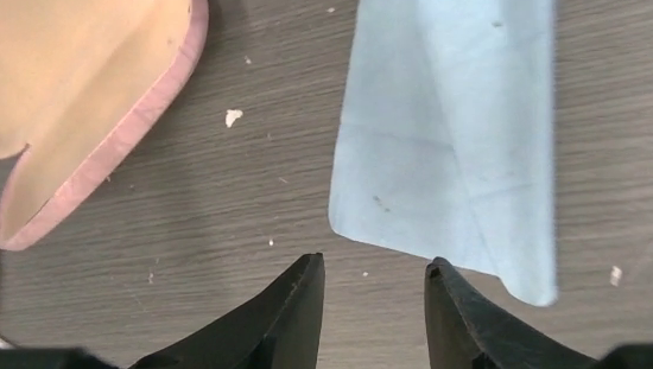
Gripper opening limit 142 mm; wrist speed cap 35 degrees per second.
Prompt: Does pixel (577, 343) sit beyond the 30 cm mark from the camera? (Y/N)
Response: N.

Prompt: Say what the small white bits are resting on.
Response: The small white bits are on the grey-brown wood-grain surface.

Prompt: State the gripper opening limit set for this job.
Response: The gripper opening limit is 142 mm.

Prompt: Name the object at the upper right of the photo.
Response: light blue cloth

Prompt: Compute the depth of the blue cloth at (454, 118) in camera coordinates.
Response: 21 cm.

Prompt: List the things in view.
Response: blue cloth, pink-edged cream item, wood-grain surface, white crumbs, black gripper fingers

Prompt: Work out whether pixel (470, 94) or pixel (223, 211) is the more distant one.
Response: Pixel (223, 211).

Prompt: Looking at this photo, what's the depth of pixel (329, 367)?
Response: 26 cm.

